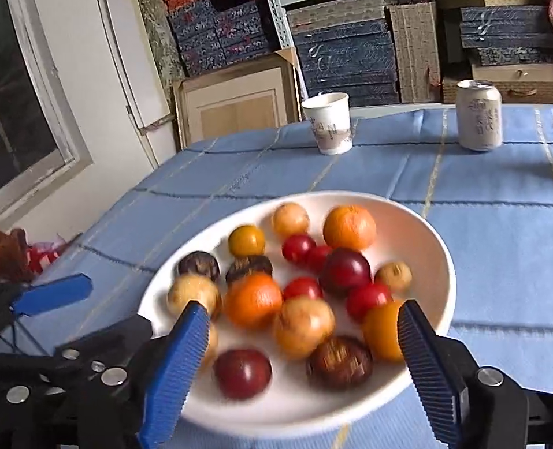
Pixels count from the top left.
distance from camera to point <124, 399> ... 7.1 centimetres
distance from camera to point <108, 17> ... 127.2 centimetres
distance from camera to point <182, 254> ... 35.1 centimetres
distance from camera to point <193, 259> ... 33.0 centimetres
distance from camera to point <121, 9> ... 130.7 centimetres
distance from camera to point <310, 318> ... 22.0 centimetres
